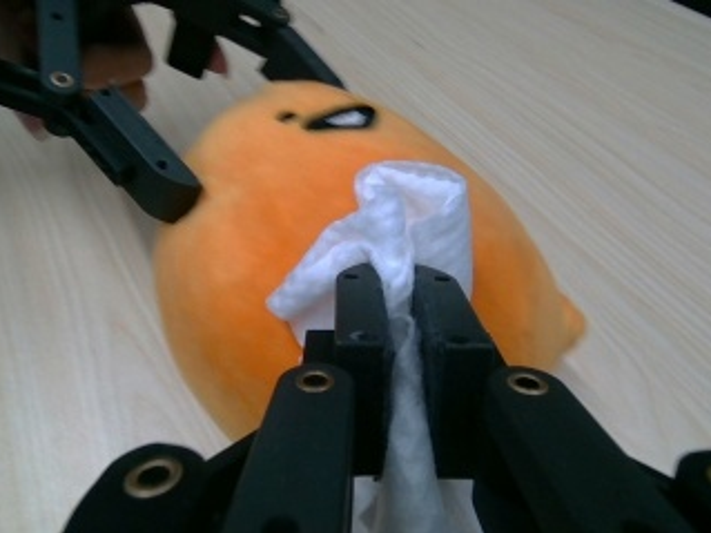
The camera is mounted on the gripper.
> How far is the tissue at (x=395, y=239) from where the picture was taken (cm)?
10.2 cm
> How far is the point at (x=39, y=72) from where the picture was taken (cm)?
13.5 cm
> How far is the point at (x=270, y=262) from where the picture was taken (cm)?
11.1 cm
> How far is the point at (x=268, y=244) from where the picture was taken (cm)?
11.3 cm
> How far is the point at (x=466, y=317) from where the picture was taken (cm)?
8.1 cm
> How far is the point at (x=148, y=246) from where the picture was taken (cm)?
24.1 cm
